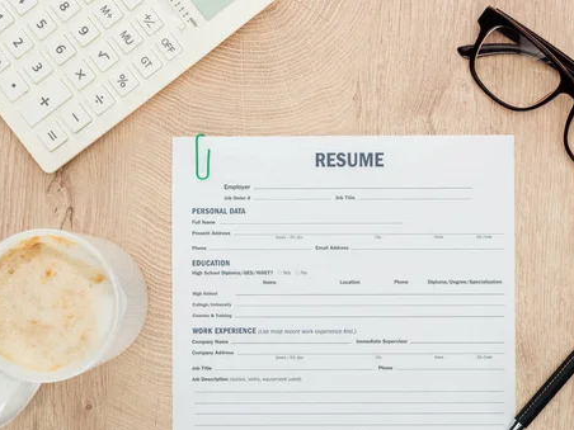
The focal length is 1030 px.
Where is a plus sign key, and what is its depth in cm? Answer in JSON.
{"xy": [43, 100], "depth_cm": 62.1}
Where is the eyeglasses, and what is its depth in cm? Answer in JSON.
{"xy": [553, 76], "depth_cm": 63.3}
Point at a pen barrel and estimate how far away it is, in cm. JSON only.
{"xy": [550, 388], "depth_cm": 62.4}
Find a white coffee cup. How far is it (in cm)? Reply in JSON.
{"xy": [28, 382], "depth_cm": 58.6}
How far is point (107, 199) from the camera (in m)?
0.636
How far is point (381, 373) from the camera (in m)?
0.632
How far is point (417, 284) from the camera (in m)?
0.633
